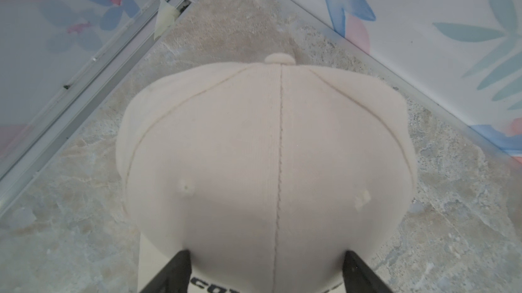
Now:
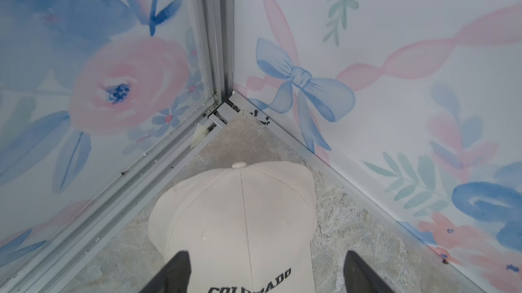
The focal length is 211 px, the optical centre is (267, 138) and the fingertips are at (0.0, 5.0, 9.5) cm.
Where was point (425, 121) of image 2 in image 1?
out of view
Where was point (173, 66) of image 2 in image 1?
out of view
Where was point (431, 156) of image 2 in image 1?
out of view
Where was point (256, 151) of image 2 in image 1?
[255, 31]
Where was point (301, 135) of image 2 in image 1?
[324, 5]
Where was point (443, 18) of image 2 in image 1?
out of view
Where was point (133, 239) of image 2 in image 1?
[77, 168]
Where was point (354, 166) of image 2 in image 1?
[416, 39]
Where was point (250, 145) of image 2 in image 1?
[245, 24]
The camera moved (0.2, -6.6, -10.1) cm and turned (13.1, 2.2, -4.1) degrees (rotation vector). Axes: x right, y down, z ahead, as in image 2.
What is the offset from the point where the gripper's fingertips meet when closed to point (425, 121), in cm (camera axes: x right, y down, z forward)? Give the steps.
In image 1: out of view, so can't triangulate
Estimated depth ≈ 20.2 cm
Right of the camera = (x - centre x) × depth / focal length = (425 - 267) × 20.2 / 211 = 15.1 cm
Down from the camera = (y - centre y) × depth / focal length = (121 - 138) × 20.2 / 211 = -1.6 cm
Offset = (right, down, depth) - fingertips = (15.1, -1.6, 20.2) - (0.0, 5.0, 9.5) = (15.1, -6.6, 10.7) cm
Between the fingers? no
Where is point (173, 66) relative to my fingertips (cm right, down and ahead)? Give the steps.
In image 1: out of view, so can't triangulate
Estimated depth ≈ 27.8 cm
Right of the camera ≈ -12.3 cm
Down from the camera ≈ -8.9 cm
Offset = (right, down, depth) - fingertips = (-12.3, -8.9, 27.8) - (0.0, 5.0, 9.5) = (-12.3, -13.9, 18.3) cm
Between the fingers? no
